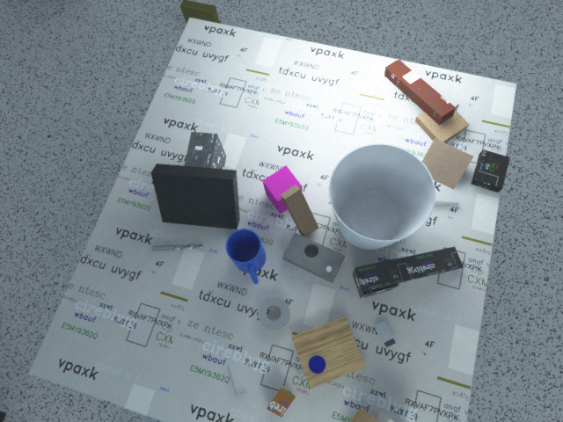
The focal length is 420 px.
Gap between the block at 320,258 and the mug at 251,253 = 4 centimeters
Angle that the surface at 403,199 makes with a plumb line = 9°
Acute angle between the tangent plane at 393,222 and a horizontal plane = 0°
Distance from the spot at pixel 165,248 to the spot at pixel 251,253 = 20 centimeters
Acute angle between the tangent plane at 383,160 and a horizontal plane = 81°
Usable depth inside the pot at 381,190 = 17 centimeters
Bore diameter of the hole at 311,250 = 3 centimeters
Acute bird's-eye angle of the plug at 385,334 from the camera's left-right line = 65°
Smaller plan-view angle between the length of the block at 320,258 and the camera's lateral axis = 27°
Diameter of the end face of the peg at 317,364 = 3 centimeters
